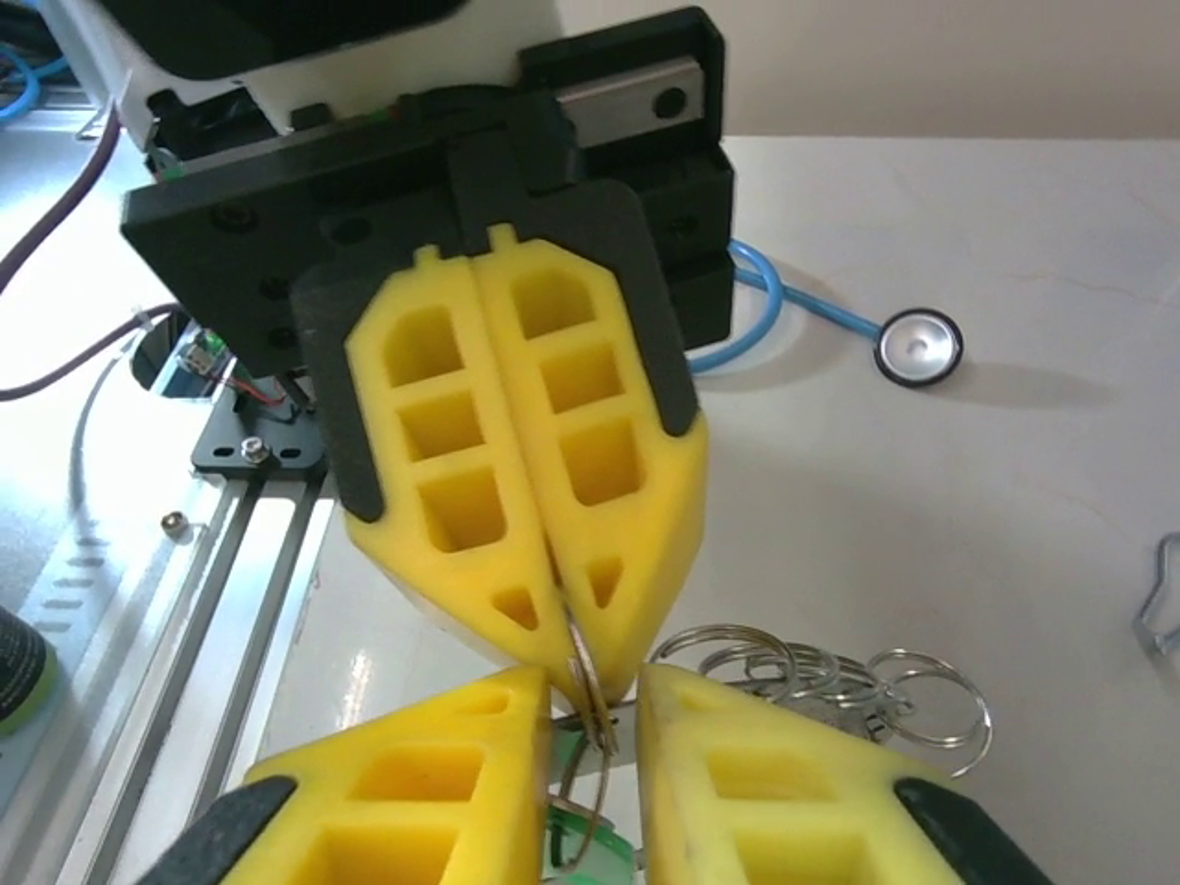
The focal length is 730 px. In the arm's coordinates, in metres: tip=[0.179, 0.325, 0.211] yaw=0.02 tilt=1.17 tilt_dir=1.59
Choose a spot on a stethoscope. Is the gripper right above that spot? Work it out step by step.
Stethoscope: pixel (919, 340)
Spot straight below the gripper: (596, 701)
Error right in the image ≈ 0.182 m
Error up in the image ≈ 0.269 m
Image right, in the arm's axes = (cos(yaw), sin(yaw)) = (cos(0.02), sin(0.02)) = (1.000, 0.020)
Image up, in the arm's axes = (-sin(yaw), cos(yaw)) = (-0.020, 1.000)
Move = error right * image right + error up * image up = 0.182 * (1.000, 0.020) + 0.269 * (-0.020, 1.000) = (0.177, 0.273) m
Target = tip + move = (0.179, 0.325) + (0.177, 0.273) = (0.356, 0.598) m
Distance to move = sqrt(0.177^2 + 0.273^2) = 0.325 m
Lined up (within 0.02 m)? 0.325 >= 0.02, so no
